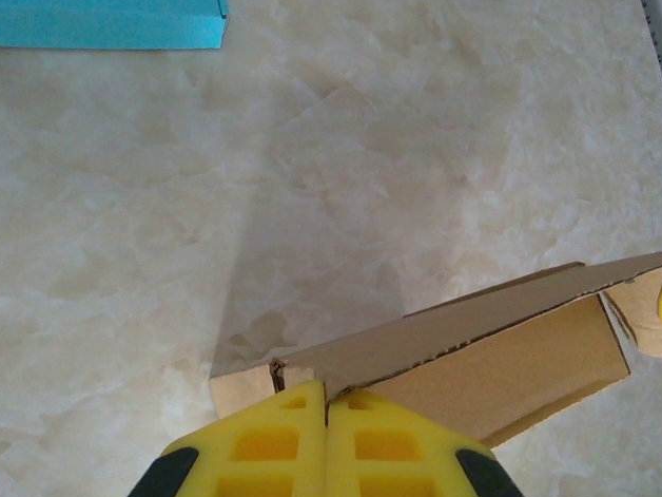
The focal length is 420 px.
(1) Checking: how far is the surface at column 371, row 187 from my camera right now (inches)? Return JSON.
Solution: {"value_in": 12.8}
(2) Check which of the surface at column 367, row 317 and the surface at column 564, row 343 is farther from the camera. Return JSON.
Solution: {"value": "surface at column 367, row 317"}
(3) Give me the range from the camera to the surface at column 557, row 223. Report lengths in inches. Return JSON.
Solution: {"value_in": 16.1}
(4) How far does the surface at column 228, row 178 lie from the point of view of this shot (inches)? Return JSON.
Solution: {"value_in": 11.0}
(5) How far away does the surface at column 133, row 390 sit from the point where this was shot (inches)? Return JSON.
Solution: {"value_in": 9.2}
